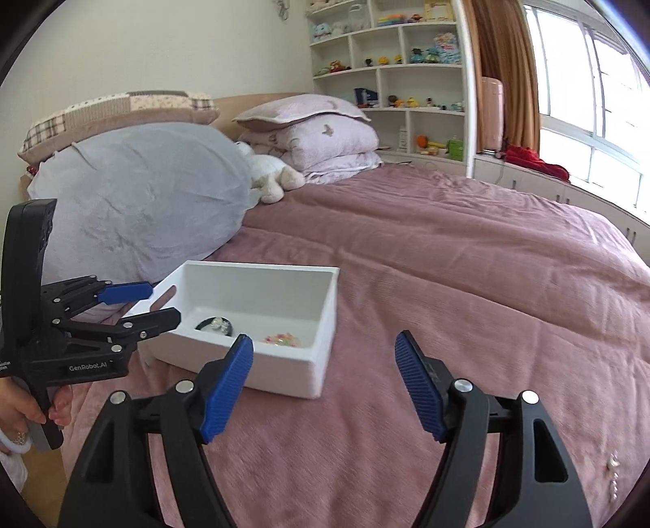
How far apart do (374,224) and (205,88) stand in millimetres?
1270

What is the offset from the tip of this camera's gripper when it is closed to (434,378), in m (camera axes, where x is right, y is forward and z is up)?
(0.039, -0.050, -0.003)

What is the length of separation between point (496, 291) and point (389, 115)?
143.8cm

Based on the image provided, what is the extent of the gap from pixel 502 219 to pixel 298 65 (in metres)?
1.669

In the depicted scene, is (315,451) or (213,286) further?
(213,286)

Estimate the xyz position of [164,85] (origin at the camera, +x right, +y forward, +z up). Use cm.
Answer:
(-85.0, 83.5, 97.5)

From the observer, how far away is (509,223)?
62.6 centimetres

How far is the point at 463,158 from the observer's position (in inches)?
45.93

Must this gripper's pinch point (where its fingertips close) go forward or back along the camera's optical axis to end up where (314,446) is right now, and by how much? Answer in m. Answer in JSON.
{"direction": "forward", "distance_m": 0.091}

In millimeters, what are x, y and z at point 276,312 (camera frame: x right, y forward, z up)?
(-85, 424, -73)

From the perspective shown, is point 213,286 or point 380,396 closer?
point 380,396

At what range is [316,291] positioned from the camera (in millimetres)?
391

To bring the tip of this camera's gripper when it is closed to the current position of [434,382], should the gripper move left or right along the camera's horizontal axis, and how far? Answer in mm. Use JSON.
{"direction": "right", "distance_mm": 39}

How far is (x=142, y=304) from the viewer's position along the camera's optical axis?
0.315 meters

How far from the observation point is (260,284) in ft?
1.327

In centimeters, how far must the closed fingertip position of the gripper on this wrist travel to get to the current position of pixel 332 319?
23.3

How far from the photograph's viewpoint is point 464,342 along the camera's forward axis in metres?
0.310

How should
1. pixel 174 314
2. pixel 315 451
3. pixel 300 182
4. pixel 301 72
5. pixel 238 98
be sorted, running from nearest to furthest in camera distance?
pixel 174 314 < pixel 315 451 < pixel 300 182 < pixel 238 98 < pixel 301 72

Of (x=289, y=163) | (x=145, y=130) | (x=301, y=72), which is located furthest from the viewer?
(x=301, y=72)

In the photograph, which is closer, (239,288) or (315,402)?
(315,402)

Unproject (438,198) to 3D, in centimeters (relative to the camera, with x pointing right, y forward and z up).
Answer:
(42.1, 83.4, 26.5)

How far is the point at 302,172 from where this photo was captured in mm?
1023

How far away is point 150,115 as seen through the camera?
18.10 inches

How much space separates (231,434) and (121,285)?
203 millimetres

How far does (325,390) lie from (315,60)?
6.762 ft

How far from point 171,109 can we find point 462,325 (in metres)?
0.873

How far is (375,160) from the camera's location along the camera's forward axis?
4.307 ft
